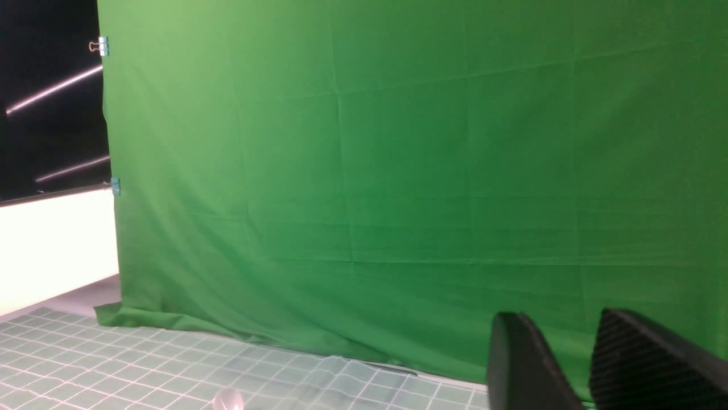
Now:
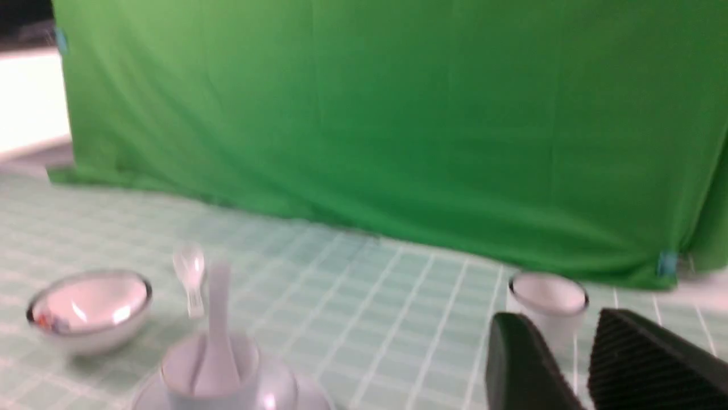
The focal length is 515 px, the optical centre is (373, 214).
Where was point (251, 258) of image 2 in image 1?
[290, 401]
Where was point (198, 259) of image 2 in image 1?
[237, 405]
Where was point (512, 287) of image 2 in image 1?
out of view
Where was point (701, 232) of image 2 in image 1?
out of view
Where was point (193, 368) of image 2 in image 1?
out of view
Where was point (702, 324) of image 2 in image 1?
out of view
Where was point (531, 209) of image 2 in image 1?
[569, 340]
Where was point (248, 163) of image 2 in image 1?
[286, 300]
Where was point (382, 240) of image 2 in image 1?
[420, 376]
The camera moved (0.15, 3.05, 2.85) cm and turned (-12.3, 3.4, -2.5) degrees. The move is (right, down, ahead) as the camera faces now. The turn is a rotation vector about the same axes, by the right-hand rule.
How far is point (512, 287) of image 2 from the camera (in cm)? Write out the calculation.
Match in image 1: out of view, so can't triangulate
Depth ≈ 53.0 cm
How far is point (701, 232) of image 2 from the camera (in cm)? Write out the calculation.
Match in image 1: out of view, so can't triangulate
Depth ≈ 62.7 cm
